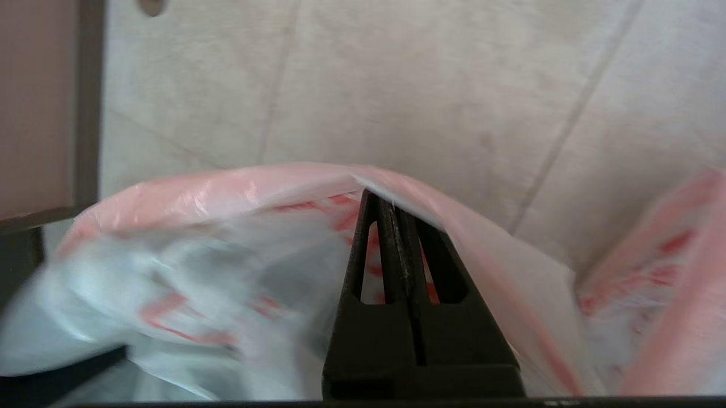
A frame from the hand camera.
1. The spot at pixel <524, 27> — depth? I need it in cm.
29.7 centimeters or so.
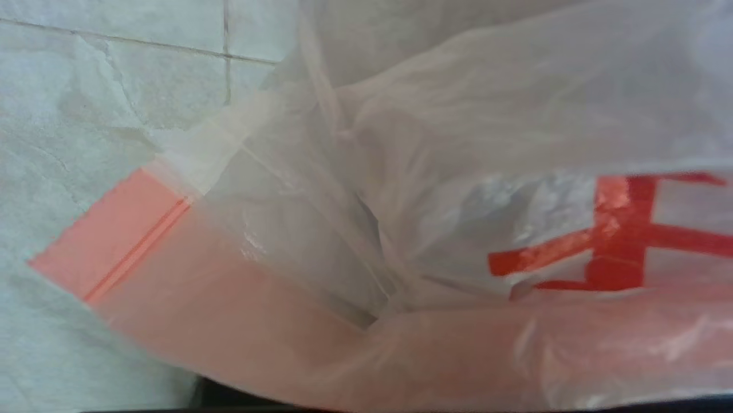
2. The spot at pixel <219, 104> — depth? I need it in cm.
32.9 centimeters or so.
